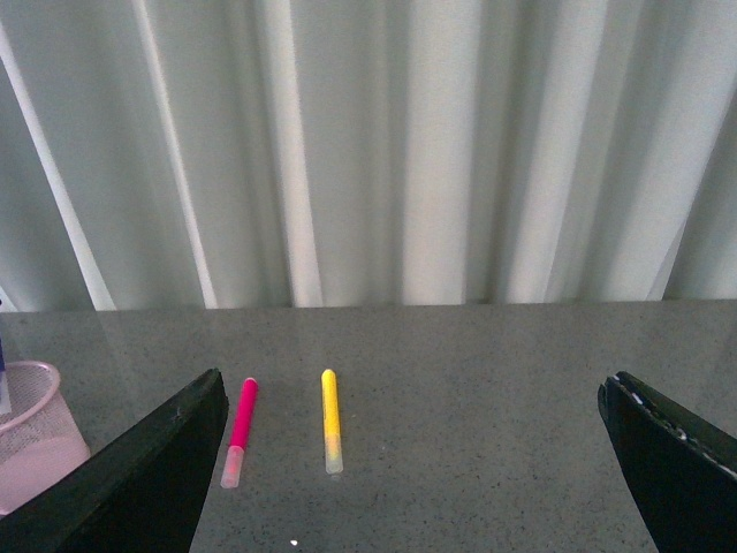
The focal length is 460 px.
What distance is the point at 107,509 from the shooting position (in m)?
0.06

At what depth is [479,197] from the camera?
61.3 cm

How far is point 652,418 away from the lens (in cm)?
8.2

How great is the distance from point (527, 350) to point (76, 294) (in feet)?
2.12

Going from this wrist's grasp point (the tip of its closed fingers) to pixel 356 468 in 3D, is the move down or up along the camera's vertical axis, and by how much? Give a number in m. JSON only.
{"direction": "down", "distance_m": 0.147}

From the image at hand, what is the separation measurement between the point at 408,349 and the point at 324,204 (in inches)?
8.40

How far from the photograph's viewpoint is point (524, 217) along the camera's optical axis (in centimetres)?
60.6

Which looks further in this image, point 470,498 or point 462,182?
point 462,182

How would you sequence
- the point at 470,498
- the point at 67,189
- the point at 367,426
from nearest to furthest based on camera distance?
the point at 470,498
the point at 367,426
the point at 67,189

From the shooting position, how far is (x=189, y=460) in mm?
83

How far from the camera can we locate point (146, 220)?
0.64m

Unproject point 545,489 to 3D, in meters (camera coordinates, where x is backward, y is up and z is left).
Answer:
(-0.394, -0.179, -0.152)

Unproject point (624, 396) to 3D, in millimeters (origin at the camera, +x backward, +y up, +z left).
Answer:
(-91, -23, -51)

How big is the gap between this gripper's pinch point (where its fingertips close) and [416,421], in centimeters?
38.6

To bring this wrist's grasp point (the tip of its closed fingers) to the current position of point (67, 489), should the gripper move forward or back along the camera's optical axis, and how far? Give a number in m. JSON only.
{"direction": "back", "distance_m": 0.036}

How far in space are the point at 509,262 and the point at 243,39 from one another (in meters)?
0.45

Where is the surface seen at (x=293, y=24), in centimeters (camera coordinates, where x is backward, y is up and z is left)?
(-47.4, 26.8, 7.9)

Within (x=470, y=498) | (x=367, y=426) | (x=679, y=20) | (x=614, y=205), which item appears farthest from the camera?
(x=614, y=205)

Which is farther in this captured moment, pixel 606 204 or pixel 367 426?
pixel 606 204

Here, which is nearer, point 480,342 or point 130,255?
point 480,342

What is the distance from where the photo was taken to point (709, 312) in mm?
633

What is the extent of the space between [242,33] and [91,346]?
432 millimetres

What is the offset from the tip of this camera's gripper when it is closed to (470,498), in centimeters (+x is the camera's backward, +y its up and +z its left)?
(-28.8, -16.1, -7.8)

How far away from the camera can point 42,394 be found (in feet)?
1.24

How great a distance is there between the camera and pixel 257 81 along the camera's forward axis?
1.797 feet

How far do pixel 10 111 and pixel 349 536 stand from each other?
2.008 feet

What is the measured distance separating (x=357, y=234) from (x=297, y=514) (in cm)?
36.8
